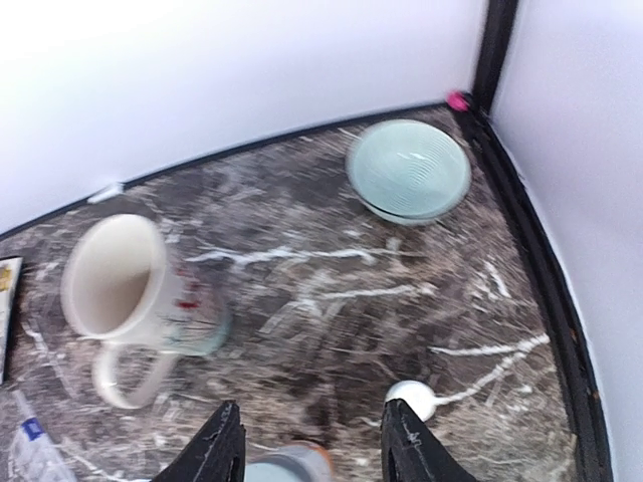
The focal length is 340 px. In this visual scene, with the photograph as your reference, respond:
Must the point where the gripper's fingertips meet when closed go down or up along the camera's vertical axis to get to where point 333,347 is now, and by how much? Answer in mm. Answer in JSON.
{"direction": "down", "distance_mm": 43}

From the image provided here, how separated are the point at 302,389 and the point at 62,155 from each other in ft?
1.410

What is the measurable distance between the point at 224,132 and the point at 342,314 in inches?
10.81

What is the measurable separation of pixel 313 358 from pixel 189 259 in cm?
17.5

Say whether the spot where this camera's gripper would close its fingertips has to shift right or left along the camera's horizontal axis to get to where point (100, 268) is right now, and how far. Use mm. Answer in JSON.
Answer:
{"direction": "left", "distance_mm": 167}

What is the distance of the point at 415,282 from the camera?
31.2 cm

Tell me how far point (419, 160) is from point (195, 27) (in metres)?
0.265

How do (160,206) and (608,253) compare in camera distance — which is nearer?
(608,253)

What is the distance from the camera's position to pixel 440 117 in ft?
1.331

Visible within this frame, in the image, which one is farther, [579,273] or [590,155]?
[579,273]

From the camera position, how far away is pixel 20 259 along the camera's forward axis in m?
0.403

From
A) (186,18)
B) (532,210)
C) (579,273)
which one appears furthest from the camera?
(532,210)

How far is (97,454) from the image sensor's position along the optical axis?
0.922 feet

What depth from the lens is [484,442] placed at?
0.778 feet

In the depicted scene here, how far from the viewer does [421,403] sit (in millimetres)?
217

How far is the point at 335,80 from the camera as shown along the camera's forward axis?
0.379m

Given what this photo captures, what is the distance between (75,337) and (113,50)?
33.7 centimetres

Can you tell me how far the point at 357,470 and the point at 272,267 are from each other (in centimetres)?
20.9

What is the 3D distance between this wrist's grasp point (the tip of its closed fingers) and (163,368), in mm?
212

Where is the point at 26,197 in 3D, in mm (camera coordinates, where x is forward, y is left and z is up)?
(426, 468, 73)

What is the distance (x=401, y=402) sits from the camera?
8.8 centimetres

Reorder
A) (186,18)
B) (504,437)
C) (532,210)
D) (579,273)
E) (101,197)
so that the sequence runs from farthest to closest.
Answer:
(101,197), (532,210), (579,273), (186,18), (504,437)

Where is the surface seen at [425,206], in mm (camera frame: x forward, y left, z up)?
(306, -104, 33)

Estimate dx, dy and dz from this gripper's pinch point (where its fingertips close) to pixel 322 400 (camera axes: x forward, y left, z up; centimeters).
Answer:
(18.7, -0.8, -8.7)

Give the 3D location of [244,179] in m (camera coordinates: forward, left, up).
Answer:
(0.398, 0.080, 0.074)

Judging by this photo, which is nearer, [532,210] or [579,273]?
[579,273]

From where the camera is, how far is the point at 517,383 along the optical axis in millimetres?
253
